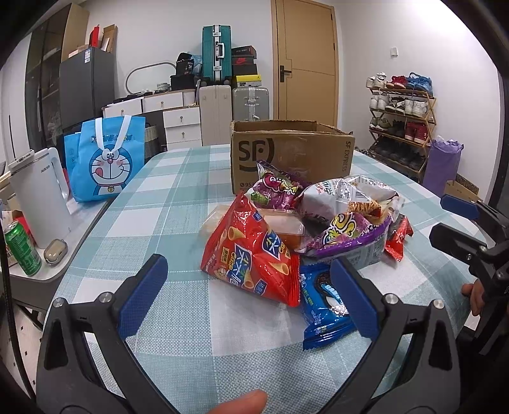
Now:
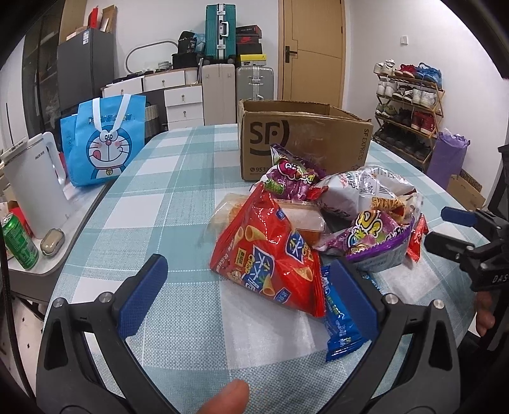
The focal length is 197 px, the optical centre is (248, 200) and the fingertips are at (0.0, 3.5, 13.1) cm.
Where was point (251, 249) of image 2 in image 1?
[233, 247]
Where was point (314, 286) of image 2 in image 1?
[290, 280]
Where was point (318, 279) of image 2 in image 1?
[295, 275]
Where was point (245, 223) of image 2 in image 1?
[228, 225]
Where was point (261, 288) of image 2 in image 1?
[242, 281]
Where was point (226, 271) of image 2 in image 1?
[214, 270]
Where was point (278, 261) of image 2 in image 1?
[255, 255]
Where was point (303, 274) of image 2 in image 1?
[279, 269]
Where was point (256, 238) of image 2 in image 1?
[237, 237]
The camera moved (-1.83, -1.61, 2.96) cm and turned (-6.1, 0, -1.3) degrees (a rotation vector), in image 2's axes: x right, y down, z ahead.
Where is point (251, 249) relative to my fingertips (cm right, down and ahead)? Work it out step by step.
Match in image 1: (233, 247)
Lens distortion: small
With the camera's turn undone = (233, 247) rotated by (6.1, 0, 1.3) degrees = (232, 225)
Disparity in y = 225 - 249 = -24 px
Pixels from centre = 225 - 200 = 25 px
Depth = (focal length * move down - pixels from centre * move ahead) / disparity = (197 * (-1.61) - 25 * 2.96) / (-24) = (-317.17 - 74) / (-24) = -391.17 / (-24) = 16.3 cm
Right of the camera: about 0.3 cm
Down from the camera: about 4.2 cm
From the fingertips = (right, down, depth) - fingertips = (0.3, 4.2, 16.3) - (0.0, 3.5, 13.1) = (0.3, 0.7, 3.2) cm
Would the fingertips close on that exact spot? no
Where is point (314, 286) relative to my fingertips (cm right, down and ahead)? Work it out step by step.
Match in image 1: (290, 280)
Lens distortion: too large to triangulate
Depth by eye: about 15.2 cm
Right of the camera: about 5.7 cm
Down from the camera: about 7.5 cm
From the fingertips = (right, down, depth) - fingertips = (5.7, 7.5, 15.2) - (0.0, 3.5, 13.1) = (5.7, 4.0, 2.1) cm
Would the fingertips close on that exact spot? no
